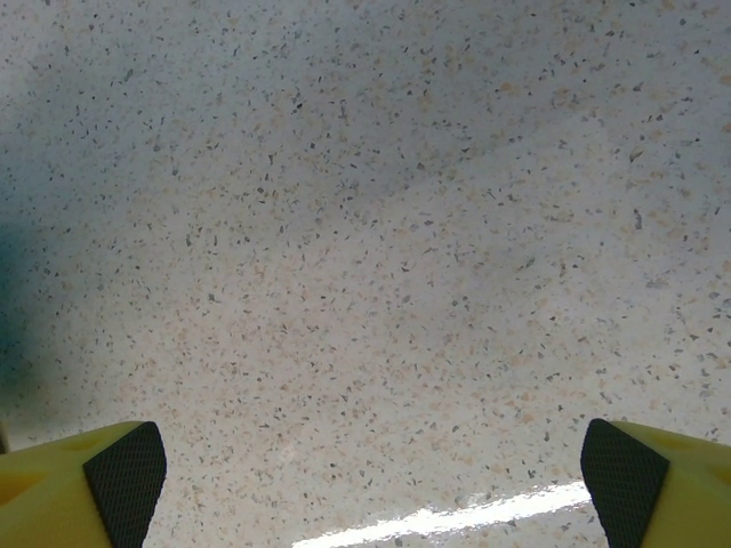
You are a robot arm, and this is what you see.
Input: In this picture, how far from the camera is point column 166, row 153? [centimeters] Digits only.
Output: 23.0
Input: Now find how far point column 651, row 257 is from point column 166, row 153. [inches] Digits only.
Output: 9.0
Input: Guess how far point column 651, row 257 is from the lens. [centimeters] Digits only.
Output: 16.8
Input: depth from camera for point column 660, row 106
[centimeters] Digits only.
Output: 16.6
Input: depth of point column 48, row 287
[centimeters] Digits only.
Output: 25.5
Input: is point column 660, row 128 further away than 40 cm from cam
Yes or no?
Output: no
